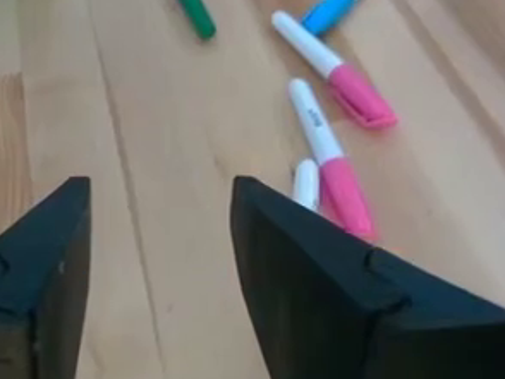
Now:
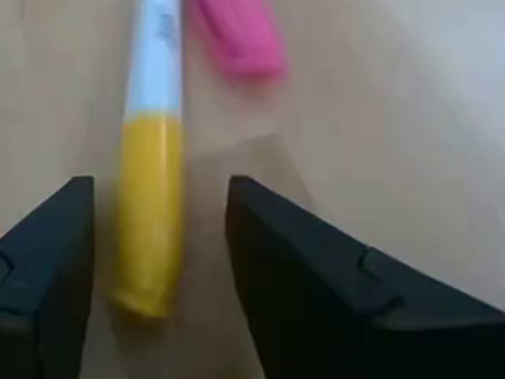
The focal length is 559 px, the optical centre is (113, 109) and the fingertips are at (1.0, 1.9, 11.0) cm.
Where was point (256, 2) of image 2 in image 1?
[364, 200]
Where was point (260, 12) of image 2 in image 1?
[364, 207]
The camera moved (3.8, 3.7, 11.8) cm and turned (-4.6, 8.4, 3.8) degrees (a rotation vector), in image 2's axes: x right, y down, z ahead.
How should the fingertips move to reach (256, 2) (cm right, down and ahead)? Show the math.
Match in image 1: (364, 200)
Lens distortion: small
Corrected for the turn = (364, 200) rotated by (4.6, -8.4, -3.8) degrees = (273, 138)
Parallax in y = 138 - 2 = 136 px
Pixels from centre = 138 - 109 = 29 px
Depth = (focal length * move down - pixels from centre * move ahead) / parallax = (559 * 3.7 - 29 * 11.8) / 136 = (2068.3 - 342.2) / 136 = 1726.1 / 136 = 12.7 cm
Right of the camera = (x - centre x) * depth / focal length = (256 - 113) * 12.7 / 559 = 3.2 cm
Down from the camera = (y - centre y) * depth / focal length = (2 - 109) * 12.7 / 559 = -2.4 cm
Offset = (right, down, depth) - fingertips = (3.2, -2.4, 12.7) - (1.0, 1.9, 11.0) = (2.2, -4.3, 1.7) cm
Between the fingers? no
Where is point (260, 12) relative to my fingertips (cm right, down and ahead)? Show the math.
Match in image 1: (364, 207)
Lens distortion: small
Corrected for the turn = (364, 207) rotated by (4.6, -8.4, -3.8) degrees = (273, 144)
Parallax in y = 144 - 12 = 132 px
Pixels from centre = 144 - 109 = 35 px
Depth = (focal length * move down - pixels from centre * move ahead) / parallax = (559 * 3.7 - 35 * 11.8) / 132 = (2068.3 - 413) / 132 = 1655.3 / 132 = 12.5 cm
Right of the camera = (x - centre x) * depth / focal length = (260 - 113) * 12.5 / 559 = 3.3 cm
Down from the camera = (y - centre y) * depth / focal length = (12 - 109) * 12.5 / 559 = -2.2 cm
Offset = (right, down, depth) - fingertips = (3.3, -2.2, 12.5) - (1.0, 1.9, 11.0) = (2.3, -4.1, 1.5) cm
Between the fingers? no
